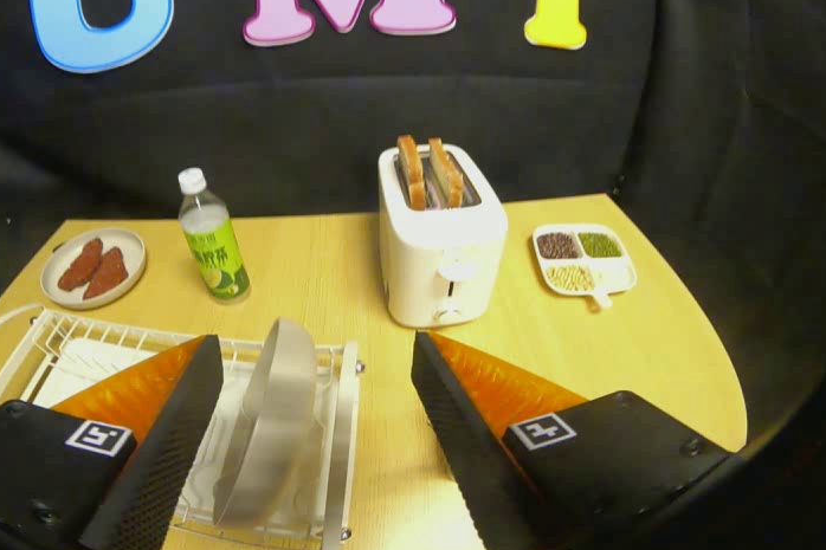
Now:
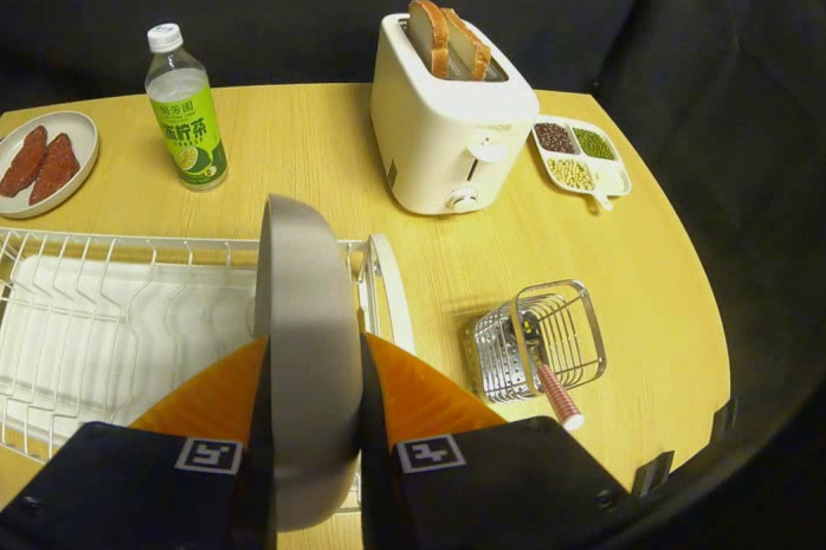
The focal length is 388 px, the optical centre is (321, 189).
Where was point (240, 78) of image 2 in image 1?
[266, 210]
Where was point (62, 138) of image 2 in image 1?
[115, 251]
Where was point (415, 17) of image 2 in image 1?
[401, 153]
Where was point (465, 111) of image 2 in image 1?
[433, 238]
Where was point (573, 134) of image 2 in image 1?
[577, 239]
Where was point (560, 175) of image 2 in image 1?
[558, 281]
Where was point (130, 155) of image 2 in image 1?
[171, 271]
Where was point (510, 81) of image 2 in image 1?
[484, 203]
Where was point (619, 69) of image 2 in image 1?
[638, 157]
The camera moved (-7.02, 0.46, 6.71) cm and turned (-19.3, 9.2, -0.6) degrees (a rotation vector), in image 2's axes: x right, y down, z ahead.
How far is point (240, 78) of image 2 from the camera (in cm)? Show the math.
In image 1: (266, 210)
Lens distortion: too large to triangulate
Depth by eye ≈ 60.2 cm
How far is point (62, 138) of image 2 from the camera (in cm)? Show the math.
In image 1: (115, 251)
Lens distortion: too large to triangulate
Depth by eye ≈ 43.7 cm
